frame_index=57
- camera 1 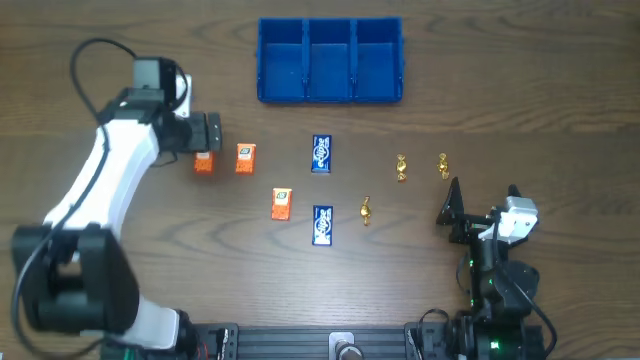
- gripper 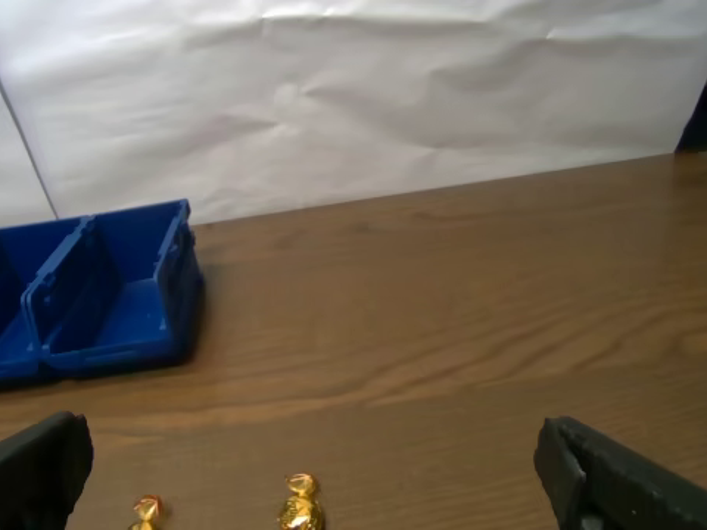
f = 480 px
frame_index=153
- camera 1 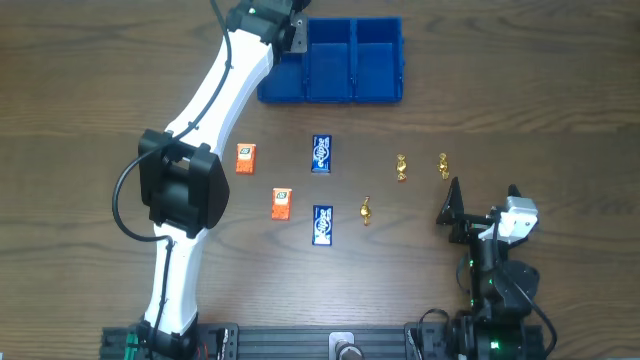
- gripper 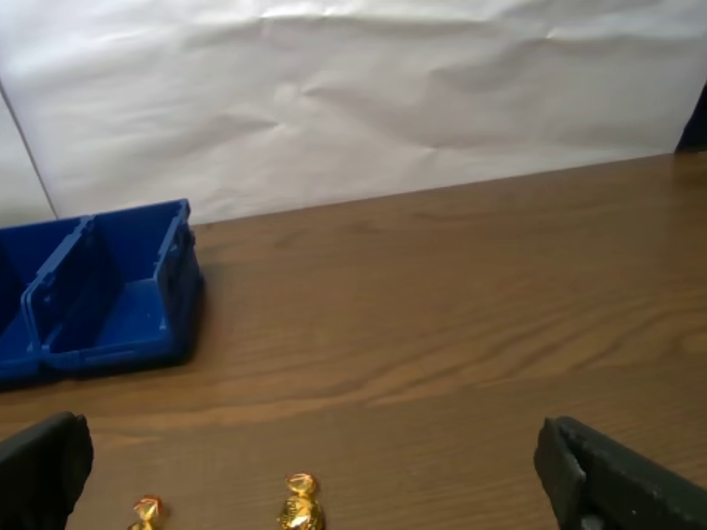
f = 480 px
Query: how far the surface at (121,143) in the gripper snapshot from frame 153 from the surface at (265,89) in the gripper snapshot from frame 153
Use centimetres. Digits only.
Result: 17.8
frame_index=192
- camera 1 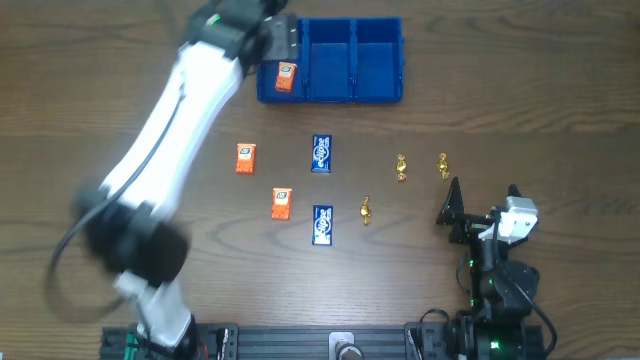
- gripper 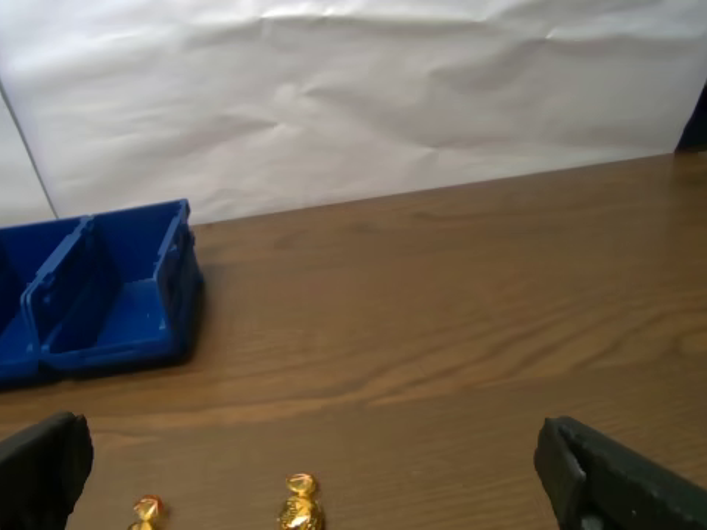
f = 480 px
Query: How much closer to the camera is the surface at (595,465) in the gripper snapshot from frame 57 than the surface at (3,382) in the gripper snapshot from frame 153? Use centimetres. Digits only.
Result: 26.9
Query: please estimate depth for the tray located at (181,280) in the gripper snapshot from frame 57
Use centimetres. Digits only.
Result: 40.1
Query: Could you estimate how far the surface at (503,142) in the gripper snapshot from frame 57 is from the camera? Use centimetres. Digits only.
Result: 61.2
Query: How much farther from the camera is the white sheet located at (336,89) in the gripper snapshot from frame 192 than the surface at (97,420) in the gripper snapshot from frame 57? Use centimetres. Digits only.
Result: 21.8
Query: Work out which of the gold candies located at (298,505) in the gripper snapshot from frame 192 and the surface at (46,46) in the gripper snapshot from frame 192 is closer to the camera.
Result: gold candies located at (298,505) in the gripper snapshot from frame 192
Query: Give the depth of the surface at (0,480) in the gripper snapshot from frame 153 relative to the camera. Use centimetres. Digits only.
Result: 6.7
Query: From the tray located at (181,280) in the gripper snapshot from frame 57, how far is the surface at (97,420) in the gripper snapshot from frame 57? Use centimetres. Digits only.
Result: 12.7
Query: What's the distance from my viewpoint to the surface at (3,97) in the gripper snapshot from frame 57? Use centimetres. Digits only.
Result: 49.4
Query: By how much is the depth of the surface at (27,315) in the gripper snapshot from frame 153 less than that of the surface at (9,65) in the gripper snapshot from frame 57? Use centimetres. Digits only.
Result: 15.1
